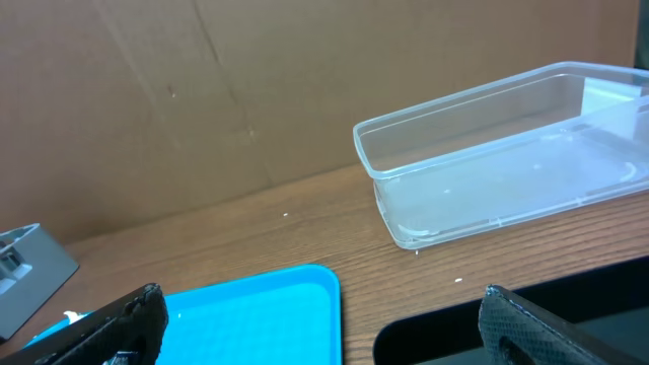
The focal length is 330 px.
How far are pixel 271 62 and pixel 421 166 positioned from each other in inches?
13.73

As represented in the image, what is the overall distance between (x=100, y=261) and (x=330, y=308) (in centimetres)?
50.3

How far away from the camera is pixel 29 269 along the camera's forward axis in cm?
52.6

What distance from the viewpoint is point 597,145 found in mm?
330

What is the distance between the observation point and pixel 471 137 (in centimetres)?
49.8

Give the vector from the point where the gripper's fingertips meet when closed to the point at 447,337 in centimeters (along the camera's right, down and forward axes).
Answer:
(9.7, 8.5, 15.7)

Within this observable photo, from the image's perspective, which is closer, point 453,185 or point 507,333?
point 507,333

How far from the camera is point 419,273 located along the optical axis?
0.343 m

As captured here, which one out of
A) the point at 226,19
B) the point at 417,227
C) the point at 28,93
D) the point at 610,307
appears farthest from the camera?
the point at 28,93

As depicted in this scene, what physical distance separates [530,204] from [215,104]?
19.87 inches

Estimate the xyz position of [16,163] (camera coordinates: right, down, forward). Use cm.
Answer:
(-60.3, -3.4, 64.4)

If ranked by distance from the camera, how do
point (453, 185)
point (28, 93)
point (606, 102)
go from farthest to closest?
point (28, 93) > point (606, 102) > point (453, 185)

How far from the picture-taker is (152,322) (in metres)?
0.088

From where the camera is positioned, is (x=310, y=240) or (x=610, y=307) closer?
(x=610, y=307)

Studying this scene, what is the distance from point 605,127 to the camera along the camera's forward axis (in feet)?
1.035

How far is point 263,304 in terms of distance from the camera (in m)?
0.369

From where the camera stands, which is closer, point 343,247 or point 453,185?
point 453,185

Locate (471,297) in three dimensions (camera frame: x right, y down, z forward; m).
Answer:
(0.136, 0.106, 0.298)

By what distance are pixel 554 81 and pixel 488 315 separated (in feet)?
1.616

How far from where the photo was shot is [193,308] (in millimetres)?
399

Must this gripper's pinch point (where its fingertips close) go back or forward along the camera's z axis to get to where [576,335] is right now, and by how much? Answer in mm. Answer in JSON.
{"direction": "back", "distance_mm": 31}

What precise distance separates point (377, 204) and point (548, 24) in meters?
0.408

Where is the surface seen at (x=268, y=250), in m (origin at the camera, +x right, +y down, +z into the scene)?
(-0.076, 0.099, 0.467)

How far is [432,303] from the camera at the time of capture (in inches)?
12.03

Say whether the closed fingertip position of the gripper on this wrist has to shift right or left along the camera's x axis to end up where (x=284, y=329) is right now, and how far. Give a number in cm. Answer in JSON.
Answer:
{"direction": "left", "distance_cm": 3.7}

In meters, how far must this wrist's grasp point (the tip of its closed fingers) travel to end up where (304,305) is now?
0.272

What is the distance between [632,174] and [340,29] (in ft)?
1.398
